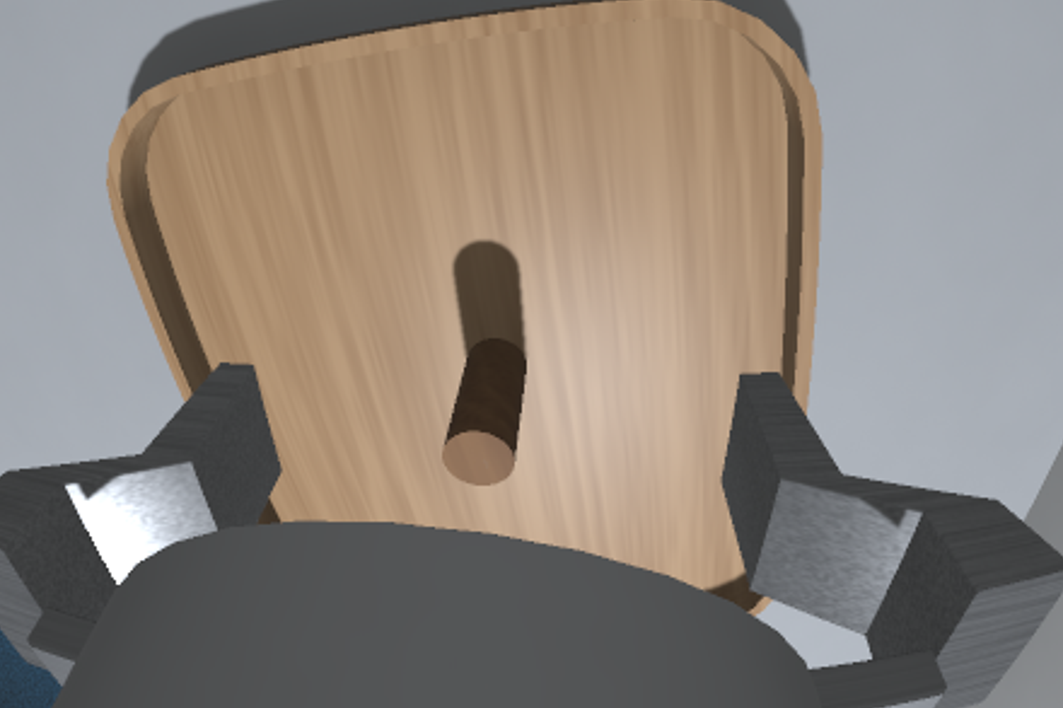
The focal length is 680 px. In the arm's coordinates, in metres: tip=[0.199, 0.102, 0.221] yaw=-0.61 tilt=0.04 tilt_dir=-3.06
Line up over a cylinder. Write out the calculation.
Cylinder: at (486, 414)
Where the gripper would land: (541, 163)
Offset right in the picture ~ -0.015 m
Offset up in the picture ~ -0.066 m
Picture right, in the arm's axes = (cos(yaw), sin(yaw)) = (cos(-0.61), sin(-0.61)) = (0.820, -0.573)
Picture up, in the arm's axes = (-sin(yaw), cos(yaw)) = (0.573, 0.820)
Move = offset right * picture right + offset up * picture up = -0.015 * (0.820, -0.573) + (-0.066) * (0.573, 0.820) = (-0.050, -0.046) m
New position = tip + move = (0.199, 0.102) + (-0.050, -0.046) = (0.149, 0.056) m
Length of the move = sqrt((-0.050)**2 + (-0.046)**2) = 0.068 m
Already lined up (within 0.02 m)? 0.068 >= 0.02, so no
